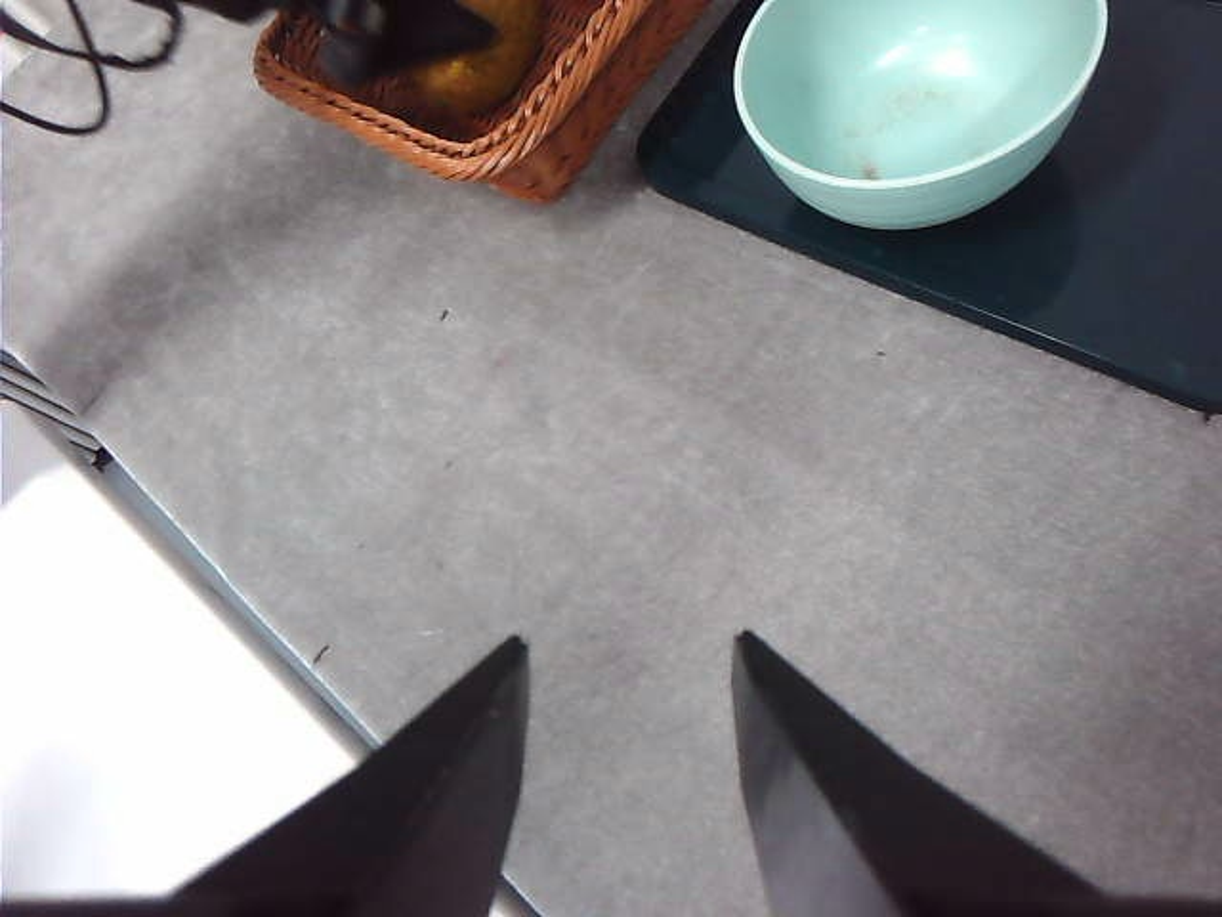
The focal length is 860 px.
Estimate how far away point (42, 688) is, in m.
0.39
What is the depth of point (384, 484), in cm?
37.2
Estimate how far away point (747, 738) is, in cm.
10.8
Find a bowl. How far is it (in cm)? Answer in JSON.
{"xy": [917, 98], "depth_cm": 34.8}
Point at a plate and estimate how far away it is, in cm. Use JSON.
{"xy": [1146, 251], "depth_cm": 29.5}
